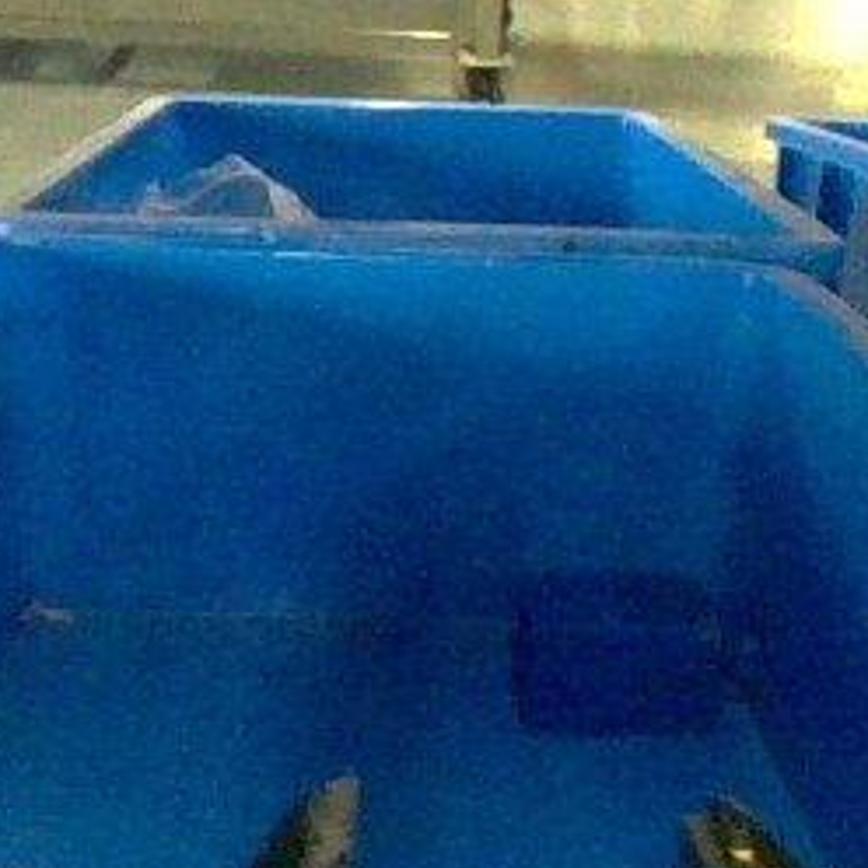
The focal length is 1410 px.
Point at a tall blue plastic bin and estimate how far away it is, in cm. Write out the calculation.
Pixel: (694, 204)
Endpoints: (75, 152), (781, 199)
Apparent size = √((781 - 75)² + (199 - 152)²) = 708 px
Real size ≈ 35.4 cm
Depth = focal length × real size / apparent size = 1410 × 35.4 / 708 = 70.5 cm
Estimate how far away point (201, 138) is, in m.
0.98
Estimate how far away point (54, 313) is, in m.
0.54
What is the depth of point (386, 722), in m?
0.52
